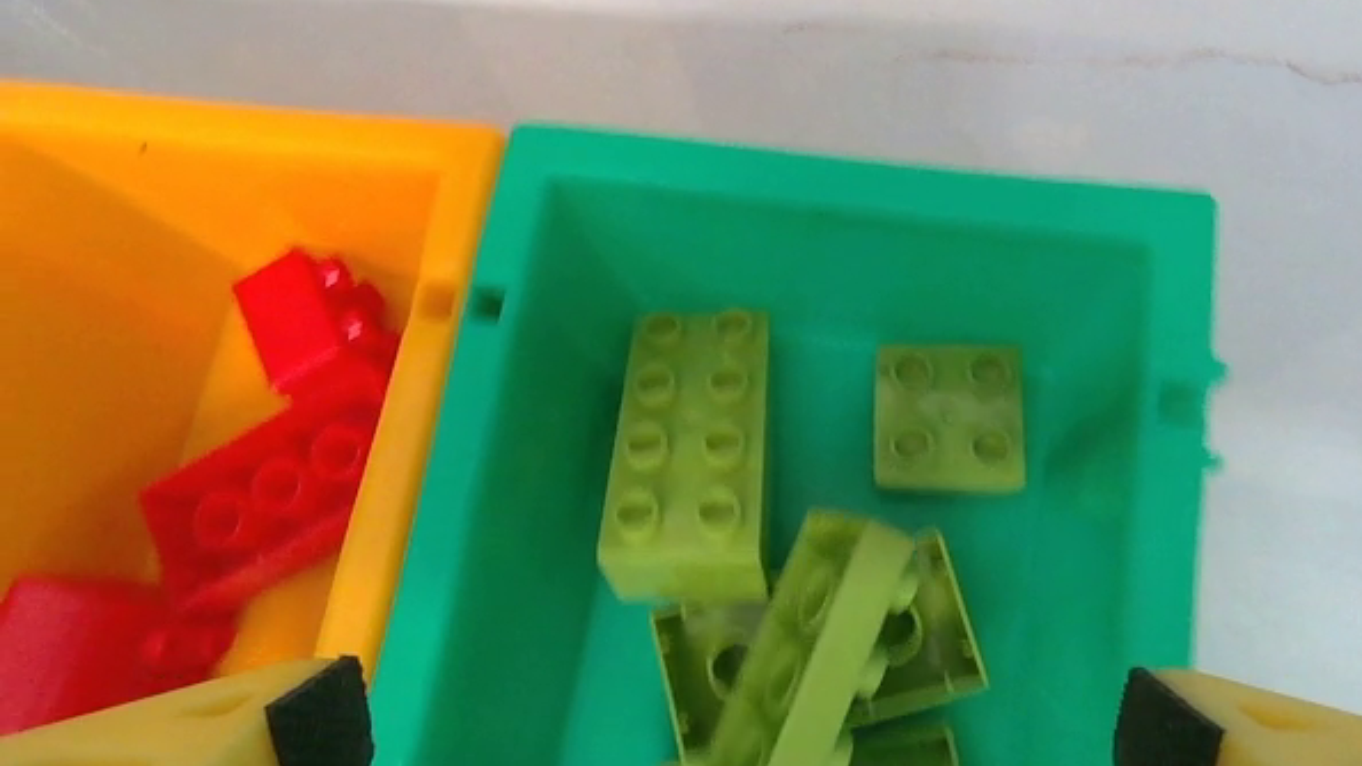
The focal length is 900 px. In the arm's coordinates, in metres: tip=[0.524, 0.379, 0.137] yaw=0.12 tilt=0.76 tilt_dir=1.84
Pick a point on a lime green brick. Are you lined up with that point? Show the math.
Lime green brick: at (684, 487)
Spot straight below the gripper: (795, 683)
Error right in the image: about -0.022 m
Error up in the image: about 0.037 m
Image right, in the arm's axes = (cos(yaw), sin(yaw)) = (cos(0.12), sin(0.12)) = (0.993, 0.120)
Image up, in the arm's axes = (-sin(yaw), cos(yaw)) = (-0.120, 0.993)
Move = error right * image right + error up * image up = -0.022 * (0.993, 0.120) + 0.037 * (-0.120, 0.993) = (-0.026, 0.034) m
Goal = tip + move = (0.524, 0.379) + (-0.026, 0.034) = (0.498, 0.413) m
Distance to move = sqrt((-0.026)^2 + 0.034^2) = 0.043 m
Lined up (within 0.02 m)? 0.043 >= 0.02, so no
